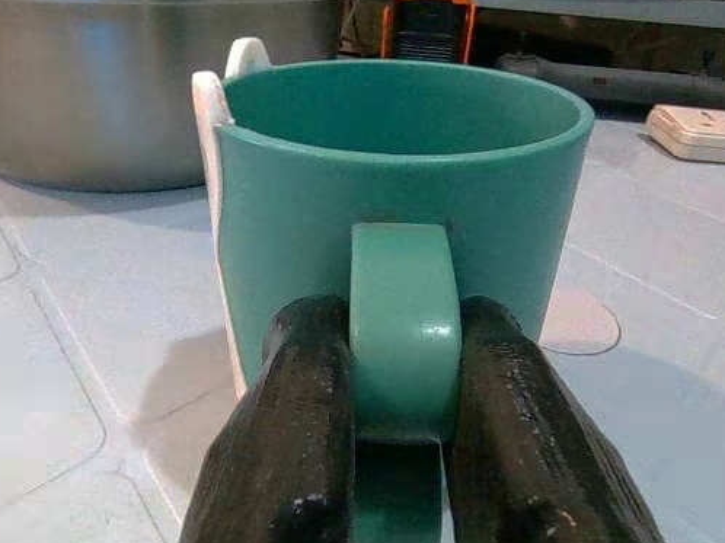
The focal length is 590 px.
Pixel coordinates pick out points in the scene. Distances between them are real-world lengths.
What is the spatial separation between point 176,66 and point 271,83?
120 millimetres

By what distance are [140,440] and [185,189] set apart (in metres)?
0.167

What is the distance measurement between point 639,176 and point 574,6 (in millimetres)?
202

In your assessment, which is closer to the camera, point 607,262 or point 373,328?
point 373,328

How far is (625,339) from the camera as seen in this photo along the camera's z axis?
0.711 feet

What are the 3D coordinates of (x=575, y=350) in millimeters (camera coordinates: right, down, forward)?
(75, 28, 208)

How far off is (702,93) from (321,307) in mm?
475

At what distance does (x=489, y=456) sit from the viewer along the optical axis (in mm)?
63

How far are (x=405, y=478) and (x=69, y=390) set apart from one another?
127 millimetres

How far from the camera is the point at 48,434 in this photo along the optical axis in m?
0.156

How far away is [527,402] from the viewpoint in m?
0.065

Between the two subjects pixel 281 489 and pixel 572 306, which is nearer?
pixel 281 489

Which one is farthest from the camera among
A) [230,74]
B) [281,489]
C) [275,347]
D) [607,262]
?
[607,262]

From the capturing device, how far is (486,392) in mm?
68

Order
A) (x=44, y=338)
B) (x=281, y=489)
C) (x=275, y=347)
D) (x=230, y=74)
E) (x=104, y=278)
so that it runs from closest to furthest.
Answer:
(x=281, y=489), (x=275, y=347), (x=230, y=74), (x=44, y=338), (x=104, y=278)

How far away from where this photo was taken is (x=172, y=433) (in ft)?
0.525

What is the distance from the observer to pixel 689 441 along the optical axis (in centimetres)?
17.7

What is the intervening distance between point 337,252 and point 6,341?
143 millimetres

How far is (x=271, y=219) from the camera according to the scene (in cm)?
10.4

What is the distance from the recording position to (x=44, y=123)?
0.263 metres

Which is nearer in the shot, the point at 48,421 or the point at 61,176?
the point at 48,421

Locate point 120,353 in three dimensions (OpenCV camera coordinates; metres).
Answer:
(-0.078, 0.026, 0.187)

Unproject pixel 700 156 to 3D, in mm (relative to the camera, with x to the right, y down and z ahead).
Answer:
(224, -76, 398)
